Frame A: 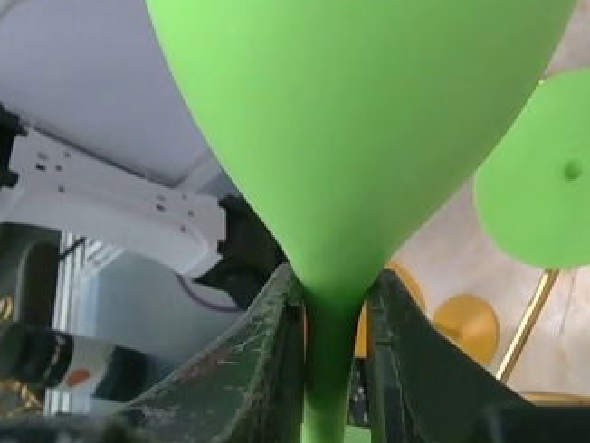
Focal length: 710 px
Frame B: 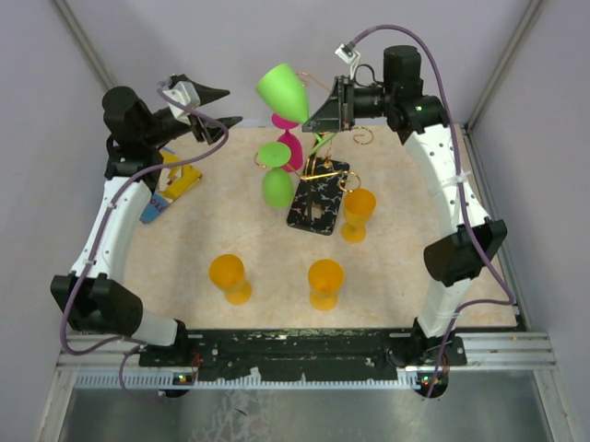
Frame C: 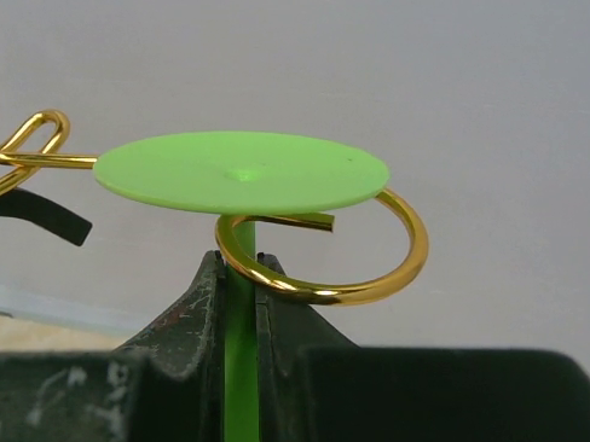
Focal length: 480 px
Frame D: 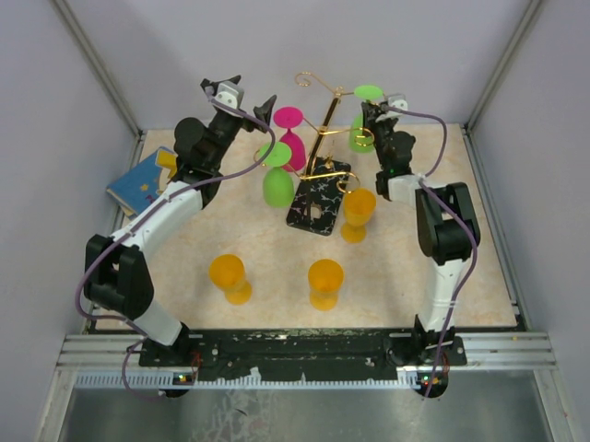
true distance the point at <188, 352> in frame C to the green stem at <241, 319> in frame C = 4.3 cm
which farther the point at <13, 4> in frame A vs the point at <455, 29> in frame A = the point at <13, 4> in frame A
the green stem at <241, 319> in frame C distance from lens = 11.9 cm
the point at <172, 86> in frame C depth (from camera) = 32.7 cm
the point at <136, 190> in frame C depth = 10.2 cm
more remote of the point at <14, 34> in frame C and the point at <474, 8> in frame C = the point at <14, 34> in frame C
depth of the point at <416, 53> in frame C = 28.9 cm
